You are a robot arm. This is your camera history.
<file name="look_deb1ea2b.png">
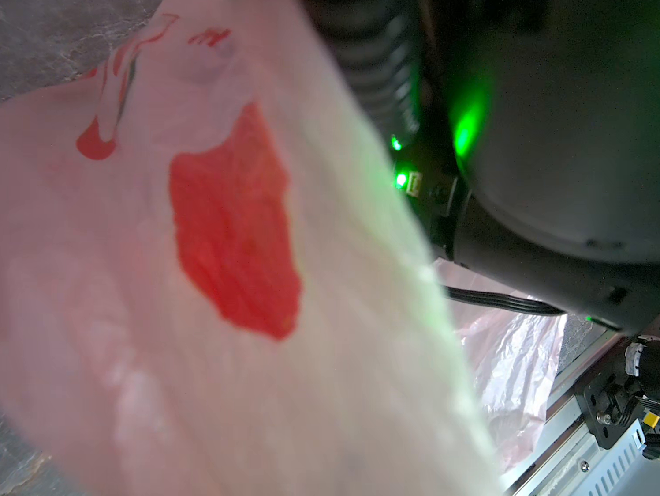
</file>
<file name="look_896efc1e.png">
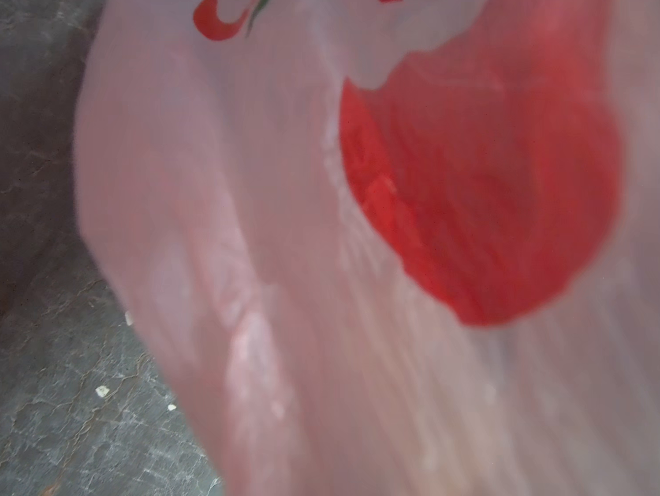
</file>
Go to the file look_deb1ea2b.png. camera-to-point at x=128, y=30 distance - 21.8 centimetres
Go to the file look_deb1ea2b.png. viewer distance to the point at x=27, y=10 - 20.4 centimetres
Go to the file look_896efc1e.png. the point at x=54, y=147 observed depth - 19.3 centimetres
